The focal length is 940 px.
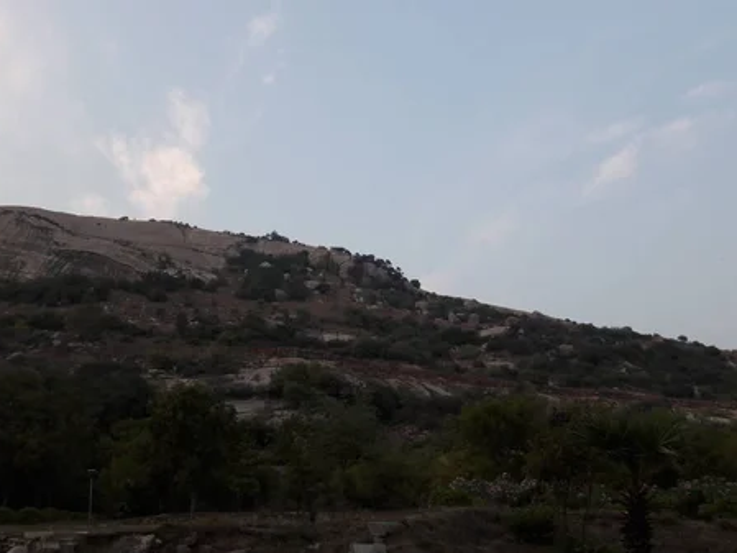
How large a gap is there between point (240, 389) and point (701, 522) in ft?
104

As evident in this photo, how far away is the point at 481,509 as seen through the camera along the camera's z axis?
2031 cm

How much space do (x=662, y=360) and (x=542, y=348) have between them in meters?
10.5

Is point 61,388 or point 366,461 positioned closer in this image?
point 366,461

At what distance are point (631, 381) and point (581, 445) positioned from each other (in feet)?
173

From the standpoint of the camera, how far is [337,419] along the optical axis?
28213 mm

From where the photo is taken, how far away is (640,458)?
17.6 m

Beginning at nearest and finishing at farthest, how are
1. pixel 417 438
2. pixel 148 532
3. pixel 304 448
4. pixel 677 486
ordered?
1. pixel 148 532
2. pixel 304 448
3. pixel 677 486
4. pixel 417 438

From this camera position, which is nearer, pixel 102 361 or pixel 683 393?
pixel 102 361

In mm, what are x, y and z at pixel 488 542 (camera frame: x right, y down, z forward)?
(2363, 5244, 18452)

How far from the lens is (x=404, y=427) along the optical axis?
162 feet

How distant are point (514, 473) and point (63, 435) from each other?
14315 mm

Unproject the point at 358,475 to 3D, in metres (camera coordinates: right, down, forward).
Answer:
(-0.27, 5.37, 25.30)

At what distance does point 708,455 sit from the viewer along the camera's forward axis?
109ft

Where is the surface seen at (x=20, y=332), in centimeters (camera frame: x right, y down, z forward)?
(-2318, 372, 6214)

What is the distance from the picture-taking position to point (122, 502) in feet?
84.0

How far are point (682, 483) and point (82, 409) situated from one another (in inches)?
767

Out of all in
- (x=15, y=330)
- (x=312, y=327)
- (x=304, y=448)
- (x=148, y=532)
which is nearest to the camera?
(x=148, y=532)

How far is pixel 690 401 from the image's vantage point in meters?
62.0

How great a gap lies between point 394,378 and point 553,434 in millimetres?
37876

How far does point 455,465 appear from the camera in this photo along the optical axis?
32800 mm

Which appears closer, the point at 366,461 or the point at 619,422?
the point at 619,422

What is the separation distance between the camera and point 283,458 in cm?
2555
